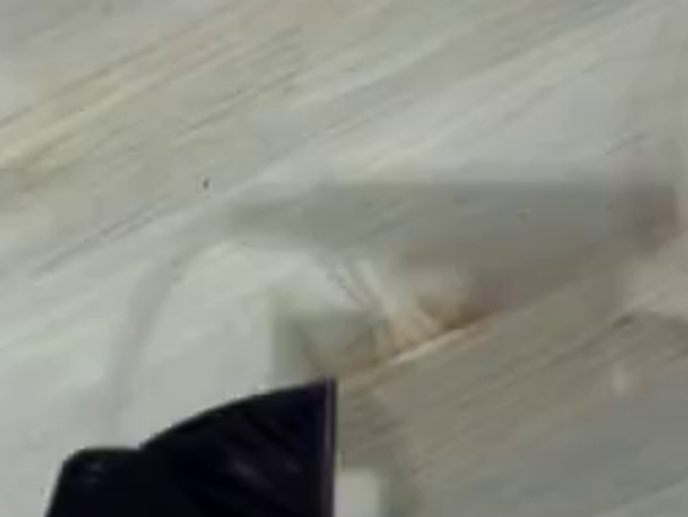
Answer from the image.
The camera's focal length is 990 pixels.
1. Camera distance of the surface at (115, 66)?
16.6 in.
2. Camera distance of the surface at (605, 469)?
15.6 in.
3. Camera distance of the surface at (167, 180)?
16.4 in.
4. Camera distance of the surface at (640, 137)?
15.9 in.
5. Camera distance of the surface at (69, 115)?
16.6 in.
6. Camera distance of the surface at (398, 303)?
16.0 in.
